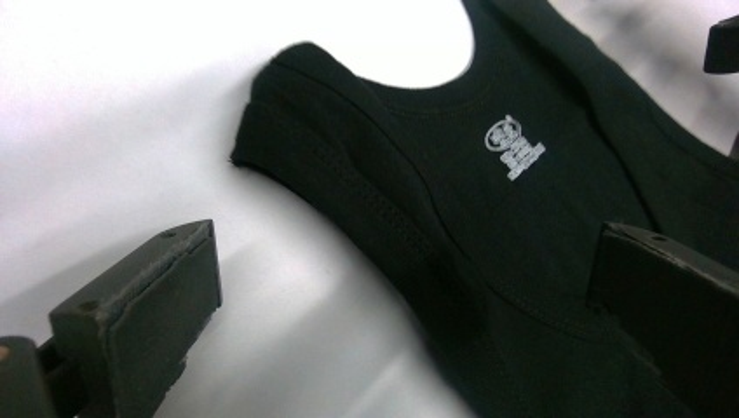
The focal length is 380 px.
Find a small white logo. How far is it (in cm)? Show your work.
Location: (506, 141)
Edge pixels: (491, 127), (529, 165)
Size in the image = sqrt((529 - 491)^2 + (165 - 127)^2) = 54 px
True size ≈ 2.3 cm
Distance = focal length * true size / size in the image = 380 * 2.3 / 54 = 16.2 cm
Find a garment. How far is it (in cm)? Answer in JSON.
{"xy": [471, 175], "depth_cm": 15.0}
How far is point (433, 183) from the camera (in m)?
0.14
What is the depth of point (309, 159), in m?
0.12
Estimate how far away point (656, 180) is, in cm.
19.1
